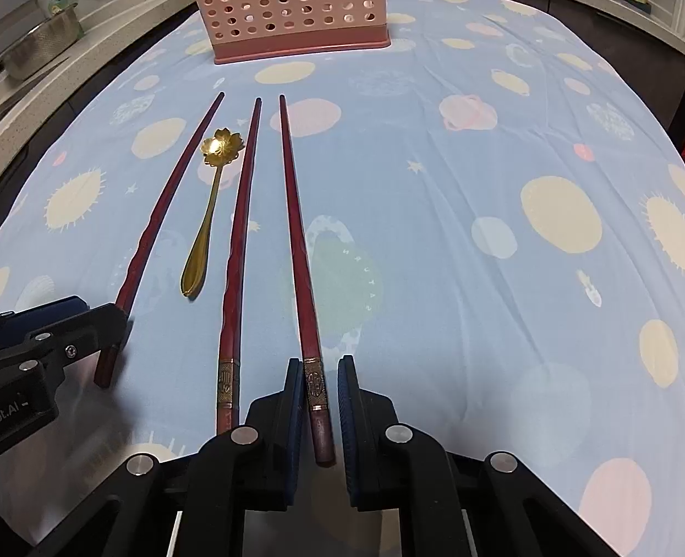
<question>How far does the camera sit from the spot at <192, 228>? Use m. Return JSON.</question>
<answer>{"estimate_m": 0.170}</answer>
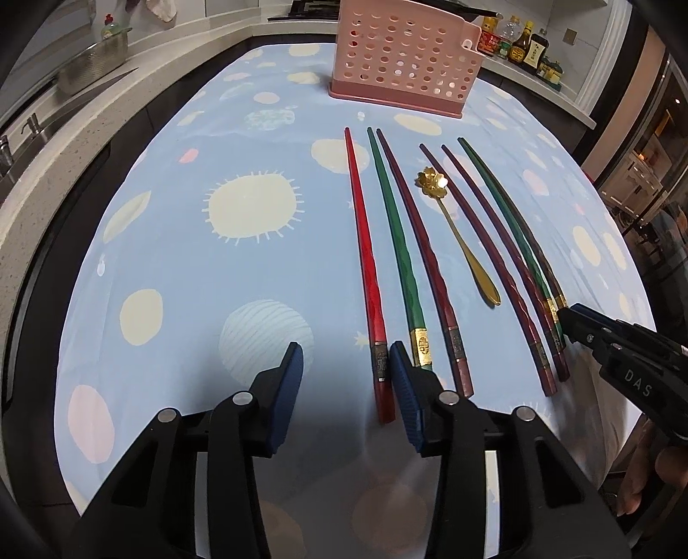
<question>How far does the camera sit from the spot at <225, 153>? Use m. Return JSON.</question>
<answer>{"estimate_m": 0.188}</answer>
